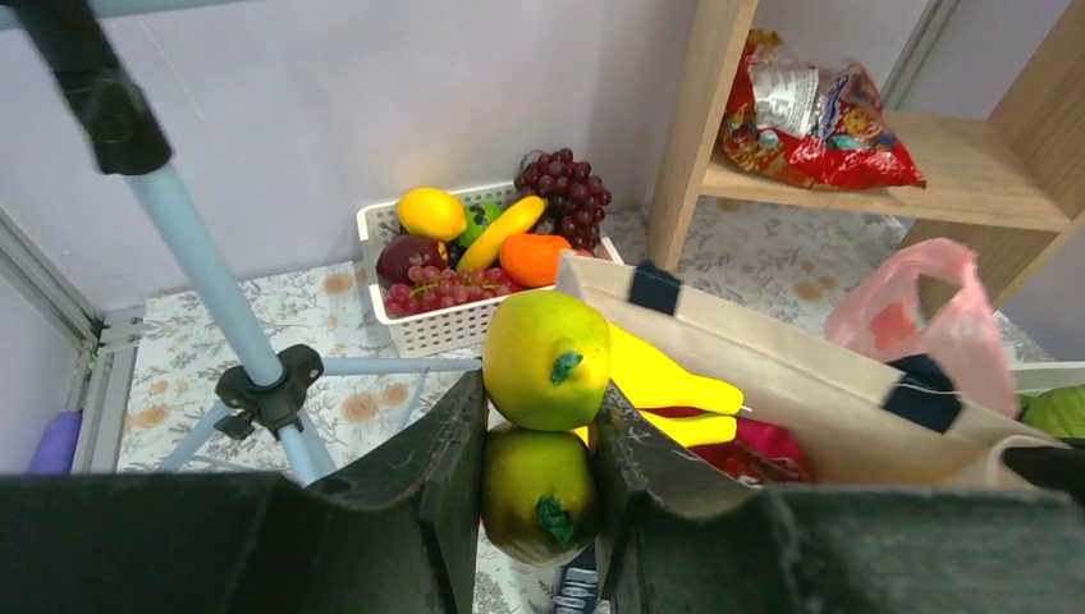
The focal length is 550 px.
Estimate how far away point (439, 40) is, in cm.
59.2
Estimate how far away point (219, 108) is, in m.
0.569
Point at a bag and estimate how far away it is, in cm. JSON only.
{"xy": [966, 329], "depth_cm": 34.2}
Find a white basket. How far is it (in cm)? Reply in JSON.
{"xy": [445, 329], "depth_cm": 63.5}
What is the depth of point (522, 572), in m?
0.511
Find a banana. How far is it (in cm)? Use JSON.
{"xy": [513, 223], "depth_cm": 67.0}
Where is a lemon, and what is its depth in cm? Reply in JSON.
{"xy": [431, 211], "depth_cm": 67.3}
